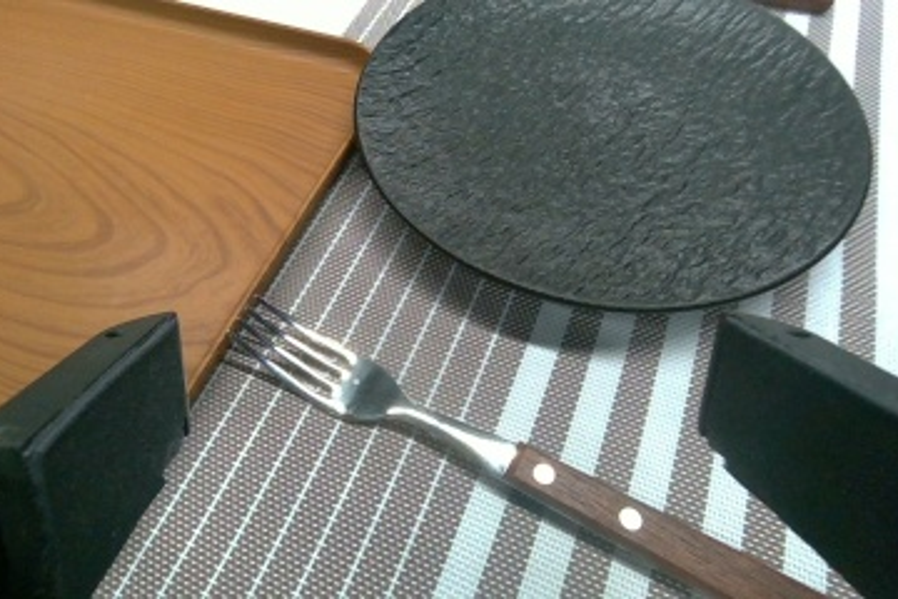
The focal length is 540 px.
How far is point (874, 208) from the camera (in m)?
0.224
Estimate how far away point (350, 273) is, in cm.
22.2
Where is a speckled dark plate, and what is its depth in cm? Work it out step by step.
Pixel: (614, 143)
Edges: (365, 154), (869, 154)
Size in pixels = 869 - 365 = 504 px
Actual size ≈ 19.8 cm
Distance from the camera = focal length * actual size / size in pixels = 540 * 19.8 / 504 = 21.2 cm
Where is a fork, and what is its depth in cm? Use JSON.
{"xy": [323, 370], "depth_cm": 19.9}
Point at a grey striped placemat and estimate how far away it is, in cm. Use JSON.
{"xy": [313, 505], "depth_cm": 17.7}
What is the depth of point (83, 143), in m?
0.265
